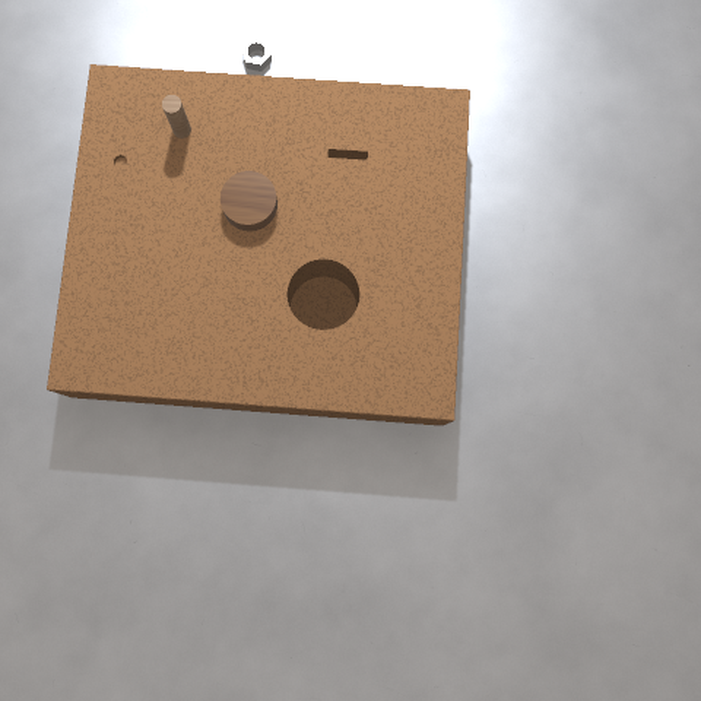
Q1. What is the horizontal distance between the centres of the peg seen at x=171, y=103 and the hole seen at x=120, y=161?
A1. 3.8 centimetres

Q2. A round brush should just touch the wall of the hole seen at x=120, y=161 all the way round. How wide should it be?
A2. 0.7 centimetres

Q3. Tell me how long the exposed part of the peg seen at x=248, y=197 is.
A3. 1.1 centimetres

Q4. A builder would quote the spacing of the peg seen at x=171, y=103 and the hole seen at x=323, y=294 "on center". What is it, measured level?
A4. 12.0 centimetres

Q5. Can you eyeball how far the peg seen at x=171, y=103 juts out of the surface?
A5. 3.0 centimetres

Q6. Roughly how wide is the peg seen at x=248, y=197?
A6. 2.9 centimetres

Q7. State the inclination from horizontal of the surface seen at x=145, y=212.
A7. 0°

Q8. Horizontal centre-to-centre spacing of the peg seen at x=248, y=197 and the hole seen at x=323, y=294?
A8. 6.3 centimetres

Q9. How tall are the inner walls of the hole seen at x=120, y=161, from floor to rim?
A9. 0.3 centimetres

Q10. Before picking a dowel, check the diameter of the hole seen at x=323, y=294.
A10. 3.8 centimetres

